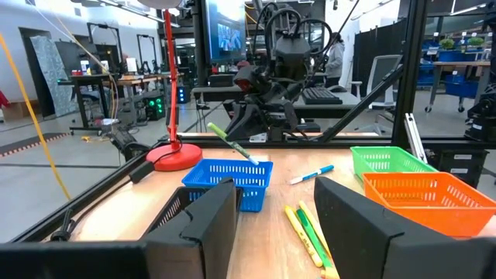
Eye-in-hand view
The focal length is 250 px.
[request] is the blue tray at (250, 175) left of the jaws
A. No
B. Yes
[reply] B.
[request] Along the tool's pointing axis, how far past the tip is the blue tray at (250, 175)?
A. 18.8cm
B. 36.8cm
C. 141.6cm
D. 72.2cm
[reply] B.
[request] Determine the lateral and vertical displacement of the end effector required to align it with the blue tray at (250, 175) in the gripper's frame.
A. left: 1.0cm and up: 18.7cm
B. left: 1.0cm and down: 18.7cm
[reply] B.
